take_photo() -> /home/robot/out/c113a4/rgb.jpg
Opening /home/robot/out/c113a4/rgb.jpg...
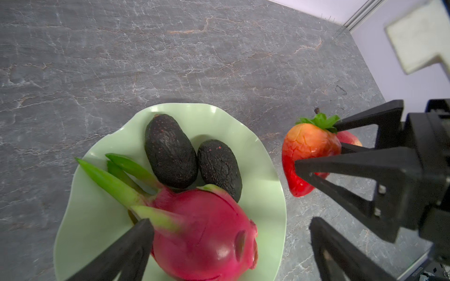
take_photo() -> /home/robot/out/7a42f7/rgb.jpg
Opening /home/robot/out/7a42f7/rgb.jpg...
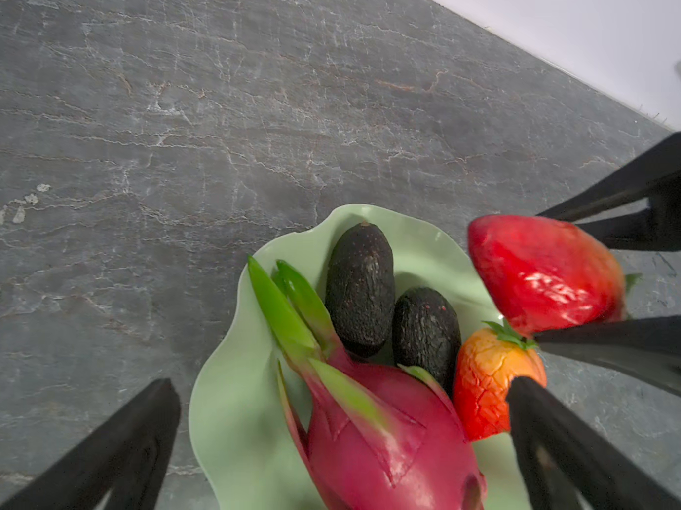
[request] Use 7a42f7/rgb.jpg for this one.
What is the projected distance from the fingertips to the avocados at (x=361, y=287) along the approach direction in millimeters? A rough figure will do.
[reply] 108 mm ahead.
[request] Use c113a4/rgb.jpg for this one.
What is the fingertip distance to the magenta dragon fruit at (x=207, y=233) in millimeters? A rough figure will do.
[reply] My estimate: 50 mm.
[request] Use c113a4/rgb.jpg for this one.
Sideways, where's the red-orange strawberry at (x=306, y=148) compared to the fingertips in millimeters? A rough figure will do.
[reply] 74 mm right, more or less.
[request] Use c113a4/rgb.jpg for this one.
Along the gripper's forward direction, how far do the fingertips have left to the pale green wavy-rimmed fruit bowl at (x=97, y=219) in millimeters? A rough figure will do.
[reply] Estimated 40 mm.
